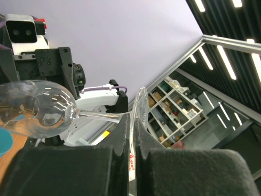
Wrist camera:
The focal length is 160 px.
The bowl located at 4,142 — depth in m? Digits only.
0.40
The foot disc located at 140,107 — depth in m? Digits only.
0.16
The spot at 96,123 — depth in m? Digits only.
0.60
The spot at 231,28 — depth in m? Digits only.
2.46
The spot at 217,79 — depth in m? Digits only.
4.39
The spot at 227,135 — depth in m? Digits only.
3.88
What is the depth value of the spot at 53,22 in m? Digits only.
0.68
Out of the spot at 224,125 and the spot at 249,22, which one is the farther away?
spot at 224,125
